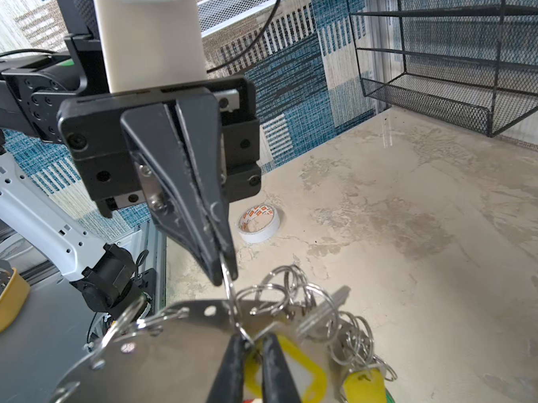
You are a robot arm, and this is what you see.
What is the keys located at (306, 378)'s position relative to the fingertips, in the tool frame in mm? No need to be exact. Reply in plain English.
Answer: Looks like 22 millimeters to the right, 18 millimeters down and 3 millimeters forward.
